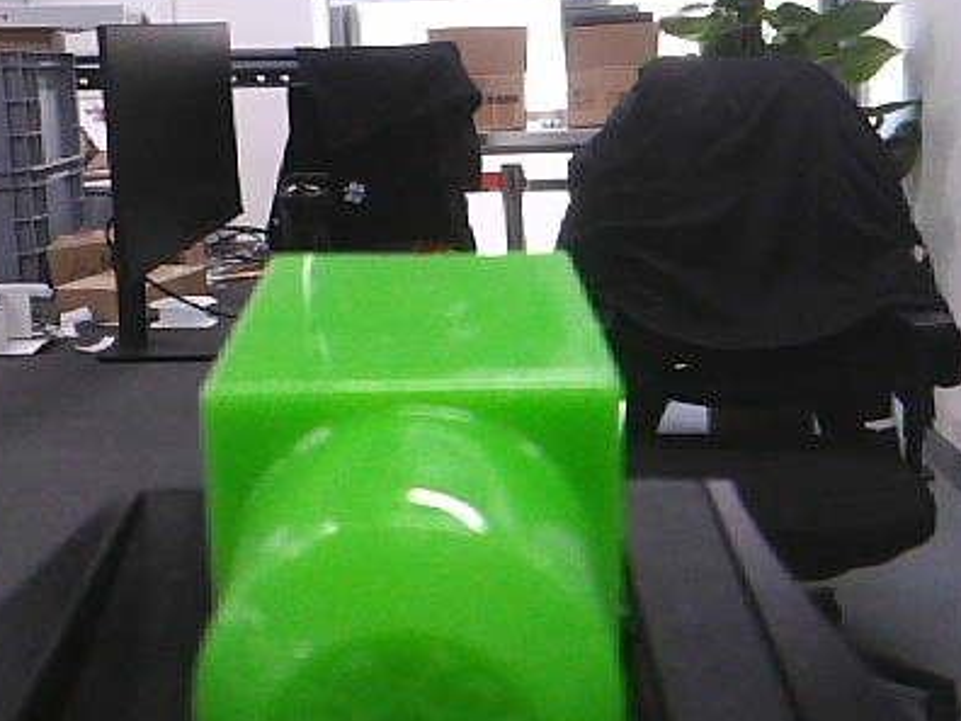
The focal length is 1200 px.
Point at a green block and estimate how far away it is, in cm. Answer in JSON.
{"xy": [411, 423], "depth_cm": 8.9}
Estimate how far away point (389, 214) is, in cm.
238.3
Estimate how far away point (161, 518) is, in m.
0.107
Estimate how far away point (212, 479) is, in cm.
9.3
